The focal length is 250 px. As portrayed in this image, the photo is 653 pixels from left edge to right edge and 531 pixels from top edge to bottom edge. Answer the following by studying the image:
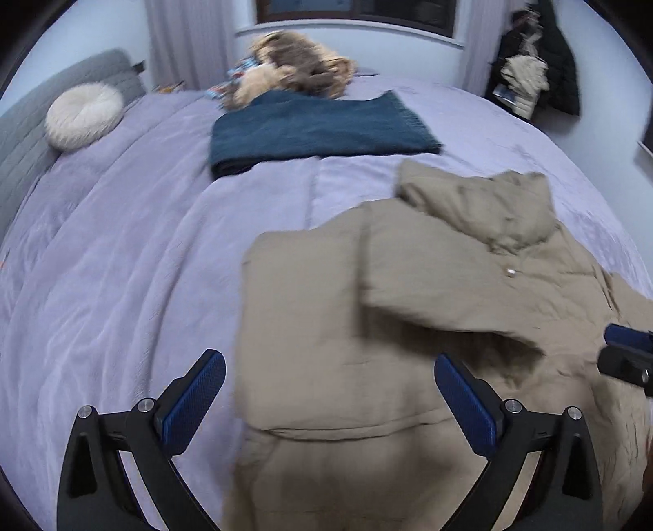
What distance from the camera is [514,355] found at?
0.15 meters

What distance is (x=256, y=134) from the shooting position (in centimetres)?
37.8

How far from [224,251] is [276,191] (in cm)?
11.1

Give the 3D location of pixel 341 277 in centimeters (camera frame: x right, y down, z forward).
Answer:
(1.0, -0.2, 19.5)

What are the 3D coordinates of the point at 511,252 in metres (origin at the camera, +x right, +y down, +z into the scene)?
(0.210, -0.031, 0.235)

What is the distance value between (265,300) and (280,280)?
0.02 metres

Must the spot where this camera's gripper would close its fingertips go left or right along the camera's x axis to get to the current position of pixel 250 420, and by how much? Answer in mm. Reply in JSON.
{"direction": "left", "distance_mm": 48}

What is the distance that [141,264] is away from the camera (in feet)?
0.75

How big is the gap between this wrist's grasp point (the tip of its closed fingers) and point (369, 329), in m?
0.05

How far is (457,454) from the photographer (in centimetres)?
12.3

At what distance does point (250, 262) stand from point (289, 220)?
10.3 cm

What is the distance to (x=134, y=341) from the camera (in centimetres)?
16.8

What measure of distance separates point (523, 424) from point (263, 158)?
0.41m

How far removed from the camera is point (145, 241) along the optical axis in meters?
0.25

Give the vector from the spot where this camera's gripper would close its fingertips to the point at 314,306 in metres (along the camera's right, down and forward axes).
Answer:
(-0.010, -0.016, 0.049)

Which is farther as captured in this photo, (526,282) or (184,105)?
(184,105)

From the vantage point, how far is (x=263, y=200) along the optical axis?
300 millimetres

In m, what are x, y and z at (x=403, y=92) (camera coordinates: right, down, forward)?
(0.268, -0.676, 0.701)

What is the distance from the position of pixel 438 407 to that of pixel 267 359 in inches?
4.67

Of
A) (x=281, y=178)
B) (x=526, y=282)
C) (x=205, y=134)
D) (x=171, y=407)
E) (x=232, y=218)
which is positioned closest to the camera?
(x=171, y=407)

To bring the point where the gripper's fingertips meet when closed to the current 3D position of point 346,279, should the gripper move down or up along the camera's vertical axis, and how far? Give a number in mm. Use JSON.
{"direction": "up", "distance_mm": 35}

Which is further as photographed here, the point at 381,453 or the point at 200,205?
the point at 200,205

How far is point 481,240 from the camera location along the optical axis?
9.19 inches

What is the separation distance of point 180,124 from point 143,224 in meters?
0.37

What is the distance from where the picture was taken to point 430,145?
15.33 inches

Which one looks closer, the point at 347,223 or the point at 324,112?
the point at 347,223

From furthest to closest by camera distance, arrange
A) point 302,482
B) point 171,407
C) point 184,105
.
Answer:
point 184,105, point 302,482, point 171,407
